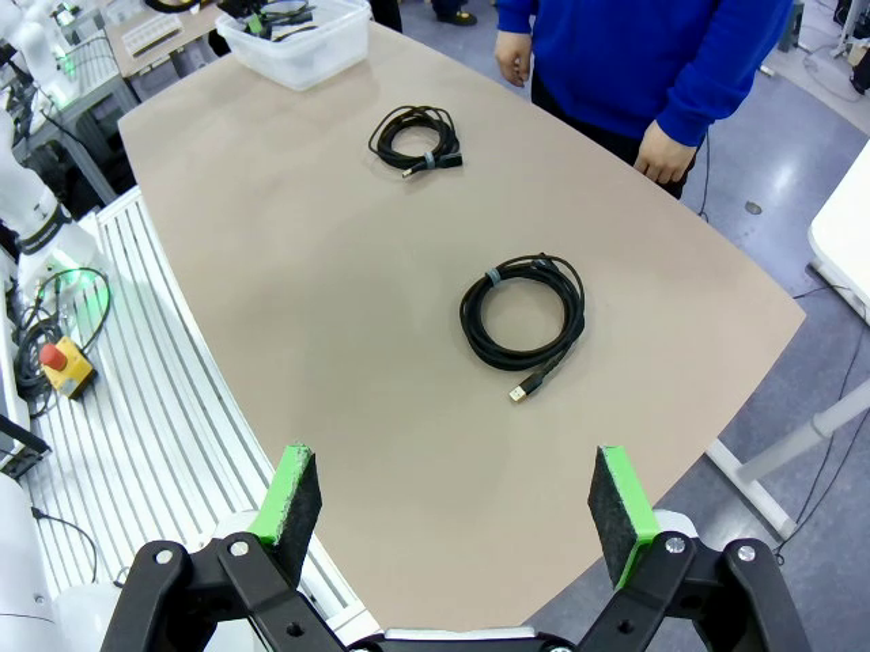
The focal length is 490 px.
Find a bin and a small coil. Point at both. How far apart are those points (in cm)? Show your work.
Bin: at (320, 52), depth: about 74.6 cm
Small coil: at (432, 159), depth: about 64.6 cm
Offset across the image: about 32.4 cm
Depth offset = 74.6 - 64.6 = 10.0 cm
Distance = sqrt(offset across the image^2 + depth offset^2) = sqrt(32.4^2 + 10.0^2) = 33.9 cm
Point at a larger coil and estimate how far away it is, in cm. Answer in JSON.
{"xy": [469, 317], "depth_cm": 51.2}
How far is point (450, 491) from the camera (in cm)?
44.0
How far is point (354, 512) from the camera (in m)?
0.43
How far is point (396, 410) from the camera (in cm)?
48.5
